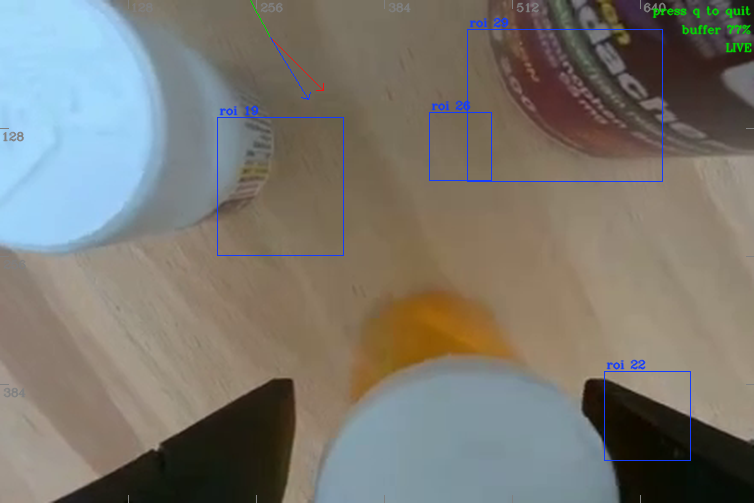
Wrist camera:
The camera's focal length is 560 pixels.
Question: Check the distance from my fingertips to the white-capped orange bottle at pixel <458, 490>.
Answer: The white-capped orange bottle at pixel <458, 490> is 3.3 centimetres away.

